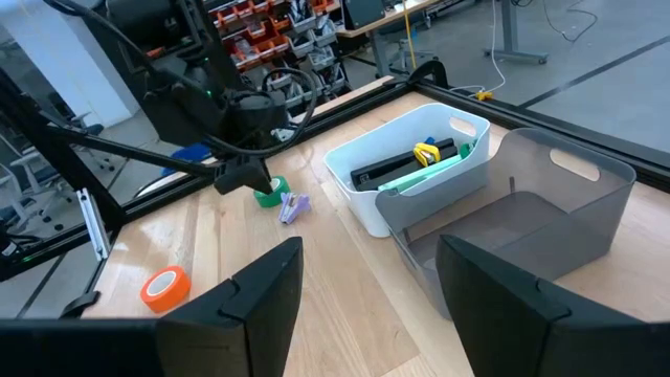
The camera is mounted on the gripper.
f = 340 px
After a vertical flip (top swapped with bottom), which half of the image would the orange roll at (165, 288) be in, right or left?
left
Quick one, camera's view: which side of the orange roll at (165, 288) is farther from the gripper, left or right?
left
